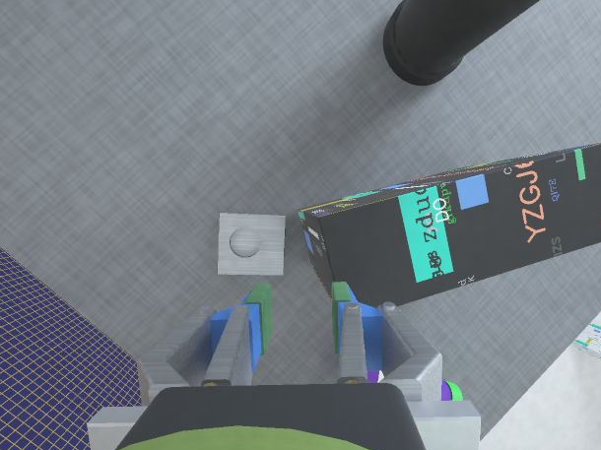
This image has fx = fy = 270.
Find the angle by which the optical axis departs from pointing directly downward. about 7°
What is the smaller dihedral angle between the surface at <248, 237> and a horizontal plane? about 0°
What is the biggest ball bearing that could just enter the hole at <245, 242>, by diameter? about 3 centimetres
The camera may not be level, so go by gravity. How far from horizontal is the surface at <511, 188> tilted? about 0°
